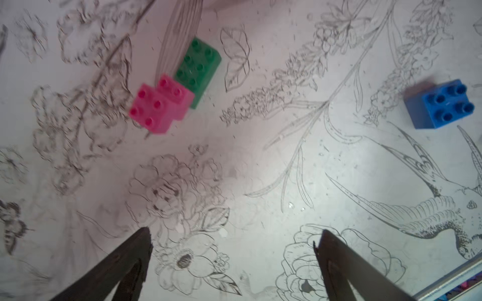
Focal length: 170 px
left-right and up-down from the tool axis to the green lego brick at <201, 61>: 3.4 centimeters to the left and 8.4 centimeters up
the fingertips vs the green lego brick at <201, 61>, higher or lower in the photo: lower
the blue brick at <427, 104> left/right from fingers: 17.9 centimeters to the right
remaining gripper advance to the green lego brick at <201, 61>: 13.8 centimeters
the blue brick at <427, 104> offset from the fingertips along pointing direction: 9.3 centimeters
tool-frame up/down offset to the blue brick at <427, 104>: 5.0 centimeters up
